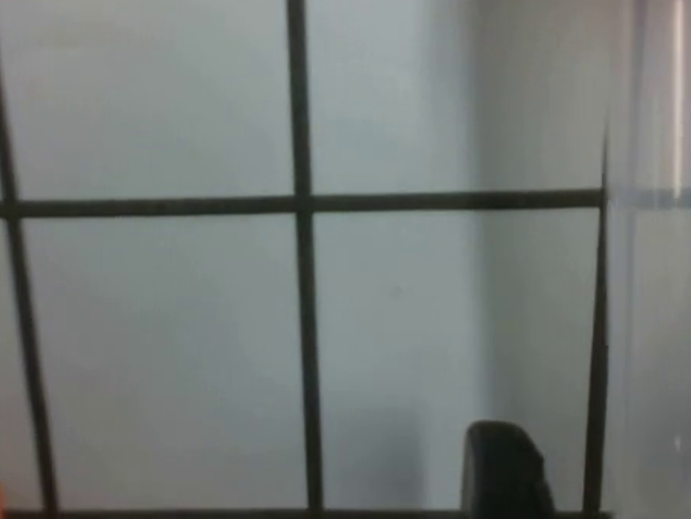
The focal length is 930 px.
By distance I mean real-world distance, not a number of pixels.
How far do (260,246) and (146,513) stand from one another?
48 mm

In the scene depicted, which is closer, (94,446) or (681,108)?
(681,108)

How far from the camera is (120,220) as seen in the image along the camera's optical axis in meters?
0.13

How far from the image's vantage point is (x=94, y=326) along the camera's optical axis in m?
0.14

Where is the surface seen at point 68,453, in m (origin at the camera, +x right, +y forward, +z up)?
(-0.042, 0.143, -0.030)

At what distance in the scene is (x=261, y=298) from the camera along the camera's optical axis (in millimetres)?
135

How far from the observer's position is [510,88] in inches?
4.92

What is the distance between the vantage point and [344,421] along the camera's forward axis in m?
0.14

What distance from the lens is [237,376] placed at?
0.14 m

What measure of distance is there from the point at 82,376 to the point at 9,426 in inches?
0.56

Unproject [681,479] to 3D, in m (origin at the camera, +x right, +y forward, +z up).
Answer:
(0.047, 0.132, -0.031)

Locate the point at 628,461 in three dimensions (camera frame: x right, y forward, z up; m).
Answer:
(0.040, 0.135, -0.029)

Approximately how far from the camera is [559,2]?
0.397ft

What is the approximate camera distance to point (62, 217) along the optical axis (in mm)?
133

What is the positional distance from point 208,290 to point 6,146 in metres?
0.03

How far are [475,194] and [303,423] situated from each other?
43 millimetres

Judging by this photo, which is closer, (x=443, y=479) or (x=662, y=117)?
(x=662, y=117)

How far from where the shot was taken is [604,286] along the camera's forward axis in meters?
0.13

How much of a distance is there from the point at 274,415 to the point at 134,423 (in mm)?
21

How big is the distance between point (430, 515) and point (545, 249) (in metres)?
0.04
